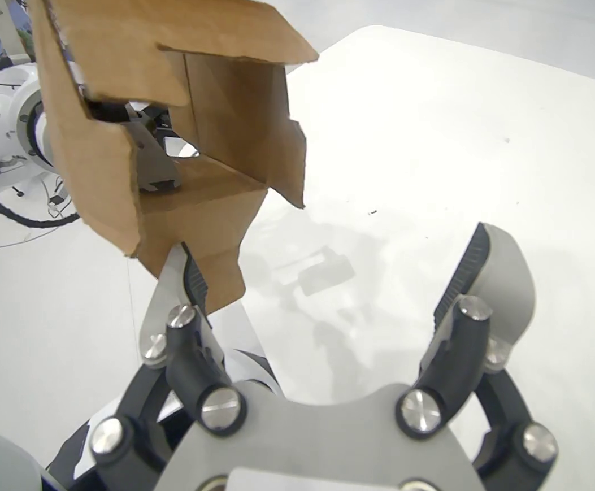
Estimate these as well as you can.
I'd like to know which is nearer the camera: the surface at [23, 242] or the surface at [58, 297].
The surface at [58, 297].
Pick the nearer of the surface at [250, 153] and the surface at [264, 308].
The surface at [250, 153].
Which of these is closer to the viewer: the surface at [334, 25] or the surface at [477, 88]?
The surface at [477, 88].
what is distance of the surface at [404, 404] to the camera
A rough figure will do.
56 mm.
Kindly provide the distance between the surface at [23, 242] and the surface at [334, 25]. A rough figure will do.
3084 mm.
